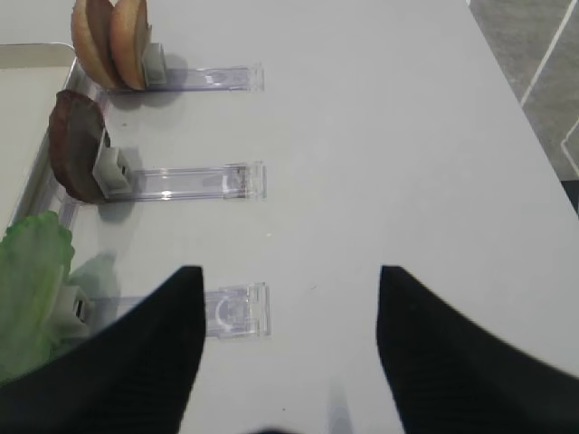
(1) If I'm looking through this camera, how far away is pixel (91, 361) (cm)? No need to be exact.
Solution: 7 centimetres
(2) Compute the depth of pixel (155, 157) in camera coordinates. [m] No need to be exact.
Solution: 0.40 metres
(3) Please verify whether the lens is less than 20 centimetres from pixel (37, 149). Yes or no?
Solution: no
